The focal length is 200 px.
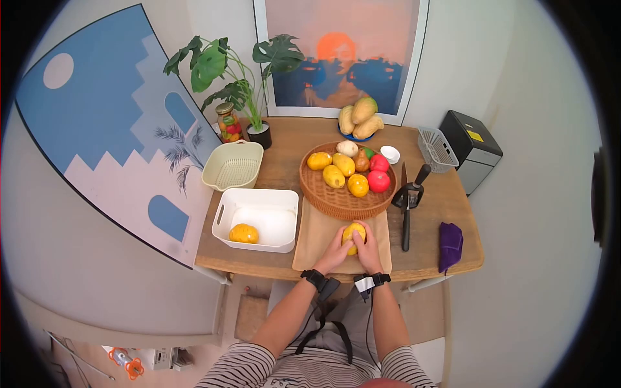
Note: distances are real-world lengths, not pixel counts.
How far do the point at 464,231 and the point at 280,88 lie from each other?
3.346 ft

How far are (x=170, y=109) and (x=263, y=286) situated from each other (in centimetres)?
116.1

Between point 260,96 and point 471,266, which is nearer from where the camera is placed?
point 471,266

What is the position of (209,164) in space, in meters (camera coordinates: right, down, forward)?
(-0.358, -0.123, 0.692)

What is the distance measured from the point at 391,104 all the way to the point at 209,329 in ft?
5.369

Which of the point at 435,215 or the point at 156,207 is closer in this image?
the point at 156,207

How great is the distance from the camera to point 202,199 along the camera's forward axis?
2.120 ft

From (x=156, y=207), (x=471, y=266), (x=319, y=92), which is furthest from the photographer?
(x=319, y=92)

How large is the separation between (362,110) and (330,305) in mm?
1067

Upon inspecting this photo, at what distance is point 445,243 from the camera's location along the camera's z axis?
54.1 centimetres

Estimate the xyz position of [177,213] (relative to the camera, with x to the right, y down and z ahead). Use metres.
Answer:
(-0.382, 0.052, 0.514)

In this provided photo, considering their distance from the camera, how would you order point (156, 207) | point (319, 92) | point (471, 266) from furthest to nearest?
point (319, 92) > point (471, 266) > point (156, 207)

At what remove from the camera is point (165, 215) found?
1.561 feet

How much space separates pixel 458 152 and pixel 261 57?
1001 mm

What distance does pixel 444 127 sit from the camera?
0.909 m

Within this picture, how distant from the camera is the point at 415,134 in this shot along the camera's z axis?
86.7 cm

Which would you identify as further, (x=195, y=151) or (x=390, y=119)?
(x=390, y=119)

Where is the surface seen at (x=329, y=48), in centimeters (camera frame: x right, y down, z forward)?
(10.5, -61.7, 65.3)

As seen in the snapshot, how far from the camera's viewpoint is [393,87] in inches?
30.25

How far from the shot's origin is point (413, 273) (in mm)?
533

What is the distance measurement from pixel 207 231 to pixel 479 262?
1.014 metres

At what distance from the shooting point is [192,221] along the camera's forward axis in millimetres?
579

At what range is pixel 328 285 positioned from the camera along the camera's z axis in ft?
1.552
